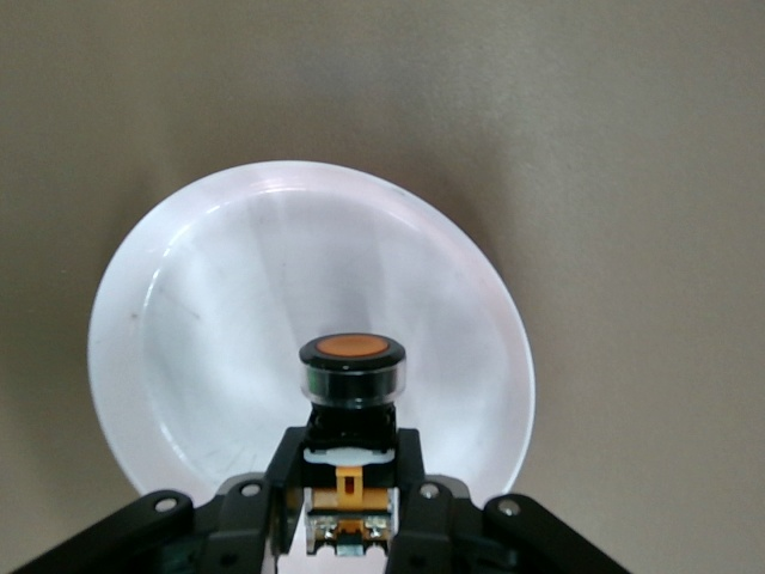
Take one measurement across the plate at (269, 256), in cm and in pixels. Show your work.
True size ≈ 17.6 cm
Edge pixels: (90, 333), (523, 331)
Size in pixels = sqrt((523 - 90)^2 + (333 - 331)^2) = 433 px
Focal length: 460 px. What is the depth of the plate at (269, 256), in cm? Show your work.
Distance from the camera = focal length * true size / size in pixels = 460 * 17.6 / 433 = 18.7 cm
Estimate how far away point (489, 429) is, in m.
0.191
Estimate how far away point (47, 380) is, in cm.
22.1
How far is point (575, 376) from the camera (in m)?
0.191
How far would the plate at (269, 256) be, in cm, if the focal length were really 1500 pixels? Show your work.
Distance from the camera = focal length * true size / size in pixels = 1500 * 17.6 / 433 = 61.0 cm
